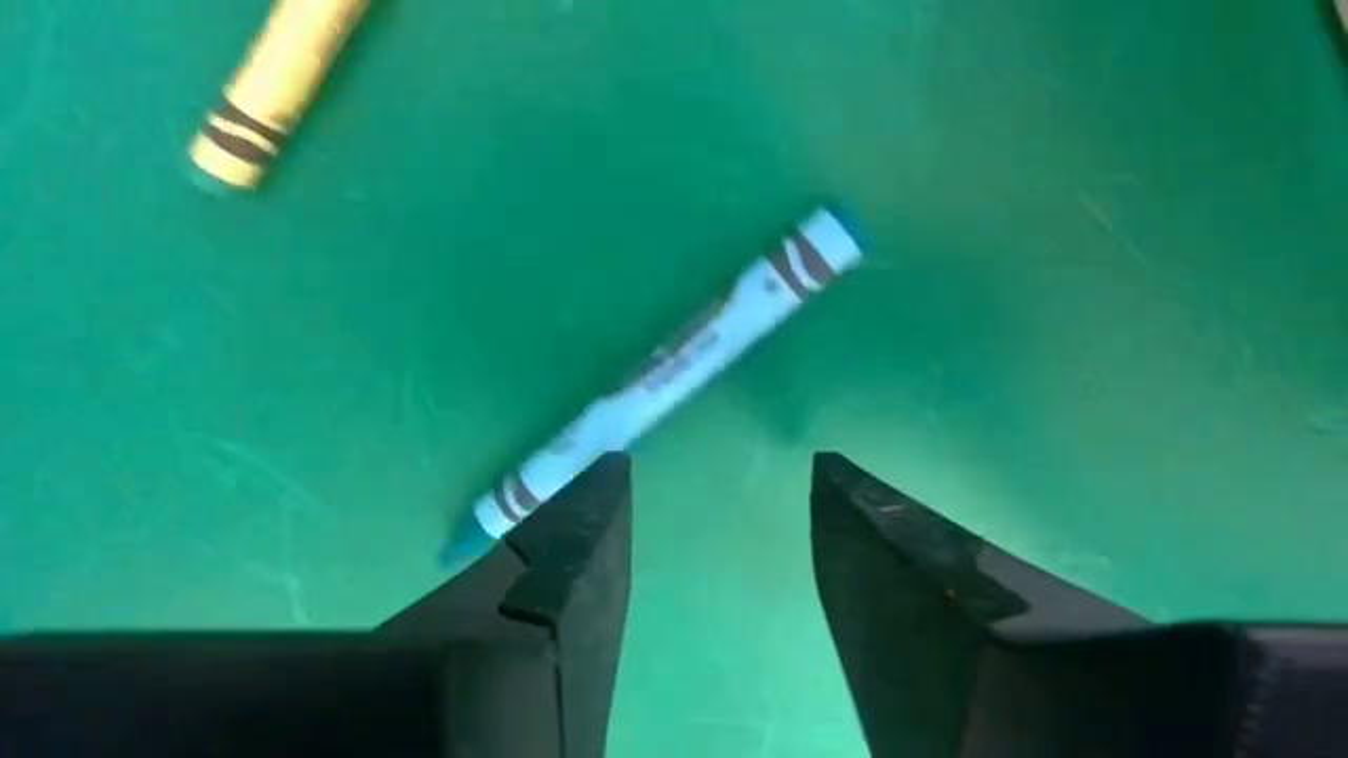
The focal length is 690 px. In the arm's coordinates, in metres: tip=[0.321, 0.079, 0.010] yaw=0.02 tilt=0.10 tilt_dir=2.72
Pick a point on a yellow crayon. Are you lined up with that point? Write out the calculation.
Yellow crayon: at (285, 76)
Where the gripper would land: (733, 458)
Offset right in the image ≈ -0.066 m
Offset up in the image ≈ 0.061 m
Image right, in the arm's axes = (cos(yaw), sin(yaw)) = (cos(0.02), sin(0.02)) = (1.000, 0.020)
Image up, in the arm's axes = (-sin(yaw), cos(yaw)) = (-0.020, 1.000)
Move = offset right × image right + offset up × image up = -0.066 × (1.000, 0.020) + 0.061 × (-0.020, 1.000) = (-0.067, 0.060) m
Target = tip + move = (0.321, 0.079) + (-0.067, 0.060) = (0.254, 0.139) m
Distance to move = √((-0.067)² + 0.060²) = 0.090 m
Lined up (within 0.02 m)? 0.090 ≥ 0.02, so no
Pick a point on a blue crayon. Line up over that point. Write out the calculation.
Blue crayon: at (664, 380)
Where the gripper would land: (733, 458)
Offset right in the image ≈ -0.012 m
Offset up in the image ≈ 0.015 m
Image right, in the arm's axes = (cos(yaw), sin(yaw)) = (cos(0.02), sin(0.02)) = (1.000, 0.020)
Image up, in the arm's axes = (-sin(yaw), cos(yaw)) = (-0.020, 1.000)
Move = offset right × image right + offset up × image up = -0.012 × (1.000, 0.020) + 0.015 × (-0.020, 1.000) = (-0.012, 0.015) m
Target = tip + move = (0.321, 0.079) + (-0.012, 0.015) = (0.309, 0.094) m
Distance to move = √((-0.012)² + 0.015²) = 0.019 m
Lined up already (within 0.02 m)? 0.019 < 0.02, so yes
